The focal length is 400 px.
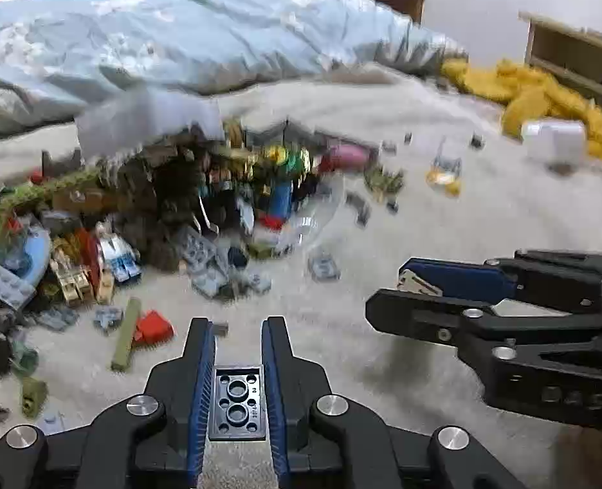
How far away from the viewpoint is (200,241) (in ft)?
0.793

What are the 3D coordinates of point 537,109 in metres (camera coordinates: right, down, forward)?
(0.367, -0.196, 0.499)

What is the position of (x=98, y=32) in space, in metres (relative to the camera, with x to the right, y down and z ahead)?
(-0.313, -0.340, 0.504)

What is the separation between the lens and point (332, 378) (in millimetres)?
176

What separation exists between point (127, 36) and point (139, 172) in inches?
17.89

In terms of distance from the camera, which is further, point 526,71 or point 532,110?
point 526,71

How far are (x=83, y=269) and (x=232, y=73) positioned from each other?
0.466m

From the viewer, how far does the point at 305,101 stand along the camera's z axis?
1.782 ft

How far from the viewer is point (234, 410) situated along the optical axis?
0.343 feet

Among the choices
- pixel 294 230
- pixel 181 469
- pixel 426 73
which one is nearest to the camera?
pixel 181 469

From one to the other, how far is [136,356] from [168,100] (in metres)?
0.177

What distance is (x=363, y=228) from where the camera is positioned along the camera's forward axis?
0.280 m

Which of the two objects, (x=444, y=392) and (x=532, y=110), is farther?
(x=532, y=110)

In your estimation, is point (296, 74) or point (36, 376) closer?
point (36, 376)

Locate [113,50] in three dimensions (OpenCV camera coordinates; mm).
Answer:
(-275, -295, 498)

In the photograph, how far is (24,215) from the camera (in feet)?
0.682

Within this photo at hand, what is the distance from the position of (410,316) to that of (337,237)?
4.65 inches

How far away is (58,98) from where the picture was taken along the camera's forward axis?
42.0 centimetres

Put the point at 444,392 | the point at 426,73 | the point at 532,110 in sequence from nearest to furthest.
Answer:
the point at 444,392
the point at 532,110
the point at 426,73

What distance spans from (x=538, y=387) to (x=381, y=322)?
0.079 meters

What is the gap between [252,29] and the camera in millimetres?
623

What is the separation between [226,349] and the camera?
0.595 feet

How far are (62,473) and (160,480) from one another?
20 mm
